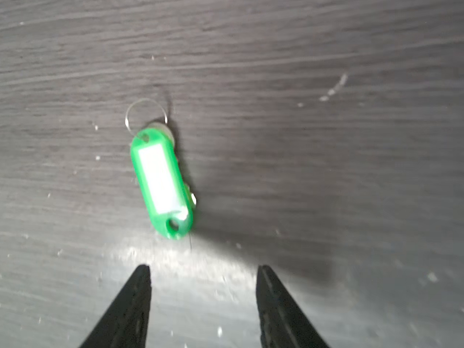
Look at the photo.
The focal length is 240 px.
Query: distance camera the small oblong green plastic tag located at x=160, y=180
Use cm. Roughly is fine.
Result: It's about 11 cm away.
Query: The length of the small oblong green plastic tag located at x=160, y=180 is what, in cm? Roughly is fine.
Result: It's 5 cm long.
